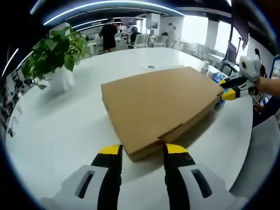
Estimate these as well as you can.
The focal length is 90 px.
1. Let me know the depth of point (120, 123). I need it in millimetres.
113 millimetres
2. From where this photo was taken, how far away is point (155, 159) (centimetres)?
16 centimetres
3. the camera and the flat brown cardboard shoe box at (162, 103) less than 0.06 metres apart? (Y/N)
N
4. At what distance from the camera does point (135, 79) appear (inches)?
7 inches
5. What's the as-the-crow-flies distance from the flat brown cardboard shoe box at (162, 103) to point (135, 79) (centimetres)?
8 centimetres
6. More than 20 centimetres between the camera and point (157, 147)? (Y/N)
N
